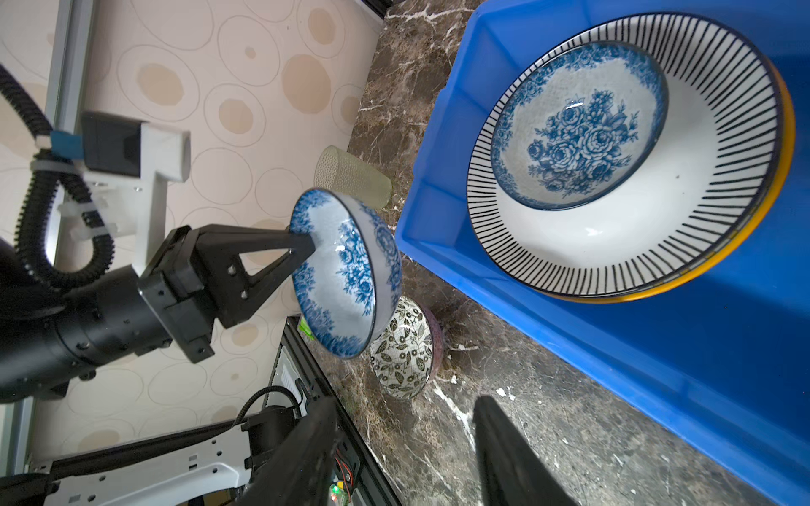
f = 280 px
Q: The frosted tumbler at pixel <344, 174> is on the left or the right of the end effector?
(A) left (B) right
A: A
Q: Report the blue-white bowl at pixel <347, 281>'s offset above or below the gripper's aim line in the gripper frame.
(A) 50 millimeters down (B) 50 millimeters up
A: A
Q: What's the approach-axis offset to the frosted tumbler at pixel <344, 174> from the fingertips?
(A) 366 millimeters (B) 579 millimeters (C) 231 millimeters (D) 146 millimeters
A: A
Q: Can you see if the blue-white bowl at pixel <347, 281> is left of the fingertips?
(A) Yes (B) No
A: A
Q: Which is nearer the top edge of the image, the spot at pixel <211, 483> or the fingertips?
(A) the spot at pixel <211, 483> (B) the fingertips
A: B
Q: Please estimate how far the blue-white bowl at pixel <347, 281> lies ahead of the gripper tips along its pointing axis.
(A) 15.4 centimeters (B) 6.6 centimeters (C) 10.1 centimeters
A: A
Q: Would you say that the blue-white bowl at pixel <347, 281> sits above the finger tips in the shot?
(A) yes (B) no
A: A
